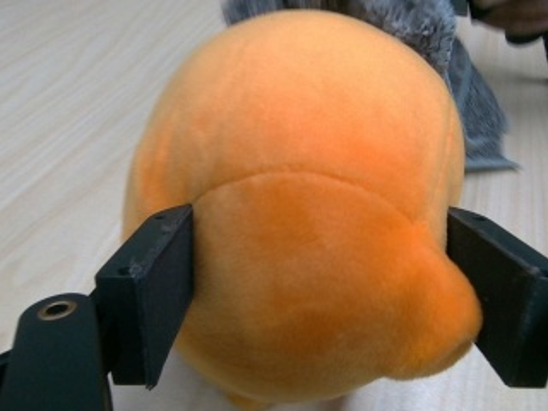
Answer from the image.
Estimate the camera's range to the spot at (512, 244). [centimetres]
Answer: 7.6 centimetres
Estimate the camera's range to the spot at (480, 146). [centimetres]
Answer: 23.2 centimetres
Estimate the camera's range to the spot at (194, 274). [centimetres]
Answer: 8.9 centimetres
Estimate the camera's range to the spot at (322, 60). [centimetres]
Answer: 8.6 centimetres
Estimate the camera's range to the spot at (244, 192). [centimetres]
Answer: 8.1 centimetres
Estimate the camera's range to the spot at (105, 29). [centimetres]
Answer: 33.0 centimetres
